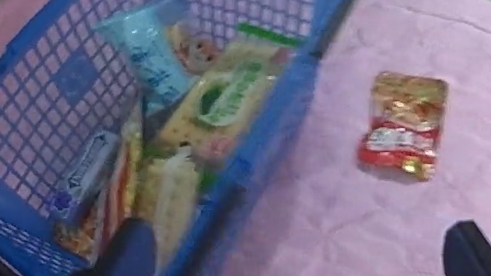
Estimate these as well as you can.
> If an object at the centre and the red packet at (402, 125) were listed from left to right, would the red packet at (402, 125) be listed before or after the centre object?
after
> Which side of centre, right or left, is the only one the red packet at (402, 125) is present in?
right
